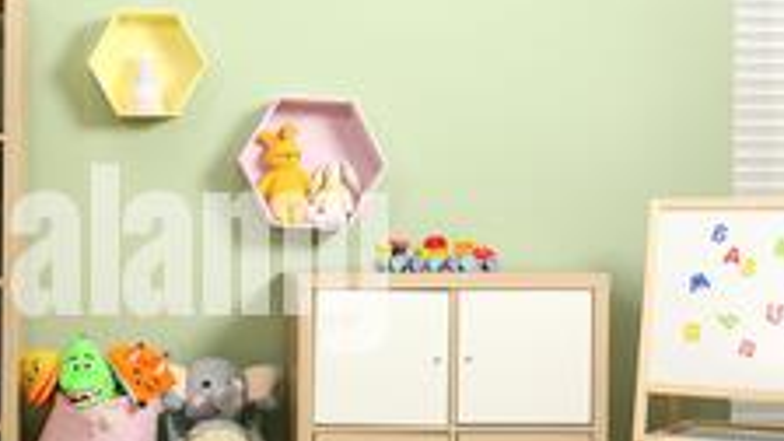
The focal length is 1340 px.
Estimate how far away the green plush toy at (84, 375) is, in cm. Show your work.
Opposite edges: (87, 337), (87, 405)
True size: about 15.8 cm
Apparent size = 405 - 337 = 68 px
Distance from the camera = focal length * true size / apparent size = 1340 * 15.8 / 68 = 311.4 cm
